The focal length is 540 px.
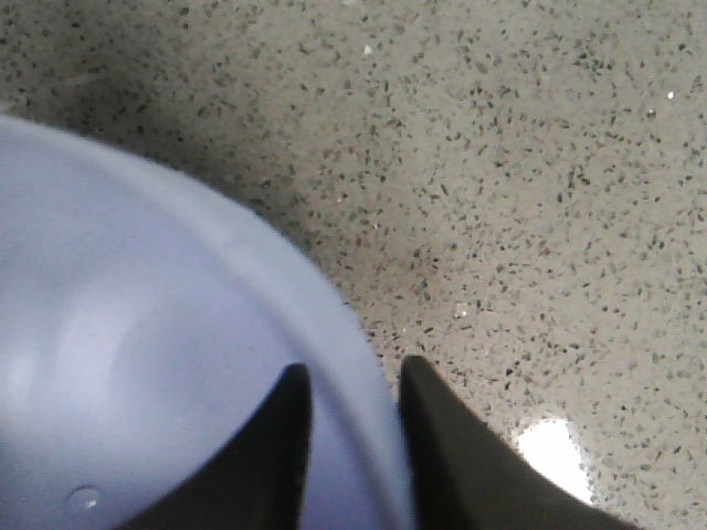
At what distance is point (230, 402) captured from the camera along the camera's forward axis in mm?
168

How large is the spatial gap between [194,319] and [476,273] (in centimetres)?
9.1

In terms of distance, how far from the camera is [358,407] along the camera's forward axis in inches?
5.53

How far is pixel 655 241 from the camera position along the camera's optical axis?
18.3 cm

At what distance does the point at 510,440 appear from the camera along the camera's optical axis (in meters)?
0.18

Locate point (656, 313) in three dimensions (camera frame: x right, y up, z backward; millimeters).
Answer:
(100, -20, -182)

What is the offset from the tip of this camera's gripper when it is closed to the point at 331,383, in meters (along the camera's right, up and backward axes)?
(-0.008, -0.005, -0.034)

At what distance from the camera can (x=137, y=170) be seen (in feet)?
0.52

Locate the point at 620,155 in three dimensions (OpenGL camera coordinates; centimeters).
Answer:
(8.8, 3.3, -18.3)

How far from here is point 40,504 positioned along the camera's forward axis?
171 millimetres

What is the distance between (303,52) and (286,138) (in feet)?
0.10

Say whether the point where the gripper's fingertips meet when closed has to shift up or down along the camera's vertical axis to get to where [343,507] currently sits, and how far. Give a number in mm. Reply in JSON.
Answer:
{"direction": "down", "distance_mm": 32}

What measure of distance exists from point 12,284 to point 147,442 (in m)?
0.06

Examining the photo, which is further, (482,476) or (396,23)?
(396,23)

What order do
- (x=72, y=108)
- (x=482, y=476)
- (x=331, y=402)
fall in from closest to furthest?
(x=482, y=476) → (x=331, y=402) → (x=72, y=108)

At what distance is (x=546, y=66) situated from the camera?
182 mm

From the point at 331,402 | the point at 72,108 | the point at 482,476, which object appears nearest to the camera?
the point at 482,476

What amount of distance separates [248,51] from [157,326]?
0.09 m

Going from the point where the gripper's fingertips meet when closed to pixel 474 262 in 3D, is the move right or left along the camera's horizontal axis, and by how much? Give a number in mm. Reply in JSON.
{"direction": "right", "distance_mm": 38}

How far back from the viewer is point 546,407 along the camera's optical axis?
0.18 meters

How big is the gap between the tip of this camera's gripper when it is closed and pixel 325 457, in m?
0.03

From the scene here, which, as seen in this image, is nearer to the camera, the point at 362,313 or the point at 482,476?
the point at 482,476

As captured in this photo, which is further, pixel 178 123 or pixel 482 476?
pixel 178 123

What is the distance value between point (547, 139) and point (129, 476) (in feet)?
0.57

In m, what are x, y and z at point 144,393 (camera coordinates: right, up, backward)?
(-0.067, -0.044, -0.171)

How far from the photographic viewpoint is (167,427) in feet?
0.56
